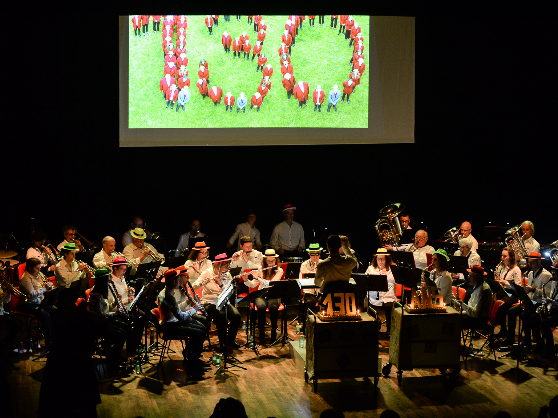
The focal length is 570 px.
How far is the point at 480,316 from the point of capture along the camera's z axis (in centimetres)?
659

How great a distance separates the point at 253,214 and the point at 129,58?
3.44 m

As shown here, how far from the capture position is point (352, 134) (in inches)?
386

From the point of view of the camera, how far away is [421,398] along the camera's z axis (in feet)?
18.9

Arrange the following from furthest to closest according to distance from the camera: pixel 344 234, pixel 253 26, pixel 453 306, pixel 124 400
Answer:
pixel 344 234 > pixel 253 26 > pixel 453 306 > pixel 124 400

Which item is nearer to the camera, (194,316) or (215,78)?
(194,316)

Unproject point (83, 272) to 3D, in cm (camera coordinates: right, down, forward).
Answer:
(-256, 83, 743)

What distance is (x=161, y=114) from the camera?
941 centimetres

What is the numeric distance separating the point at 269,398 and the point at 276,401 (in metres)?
0.10

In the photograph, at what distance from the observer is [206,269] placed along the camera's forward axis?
751 cm

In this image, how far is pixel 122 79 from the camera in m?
9.28

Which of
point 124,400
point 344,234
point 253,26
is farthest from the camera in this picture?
point 344,234

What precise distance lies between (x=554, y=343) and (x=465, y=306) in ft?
5.33

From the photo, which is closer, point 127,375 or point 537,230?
point 127,375

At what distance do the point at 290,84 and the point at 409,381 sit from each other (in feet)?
17.5

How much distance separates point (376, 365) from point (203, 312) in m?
2.12

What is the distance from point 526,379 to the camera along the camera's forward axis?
20.6 feet

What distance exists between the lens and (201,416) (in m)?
5.40

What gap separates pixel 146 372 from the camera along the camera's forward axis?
658 centimetres

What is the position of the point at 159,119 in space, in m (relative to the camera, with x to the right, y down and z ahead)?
(-1.99, -1.50, 9.43)

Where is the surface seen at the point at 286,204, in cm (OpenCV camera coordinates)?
(15, -9, 1117)

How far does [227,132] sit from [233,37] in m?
1.56

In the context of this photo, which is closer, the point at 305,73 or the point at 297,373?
the point at 297,373
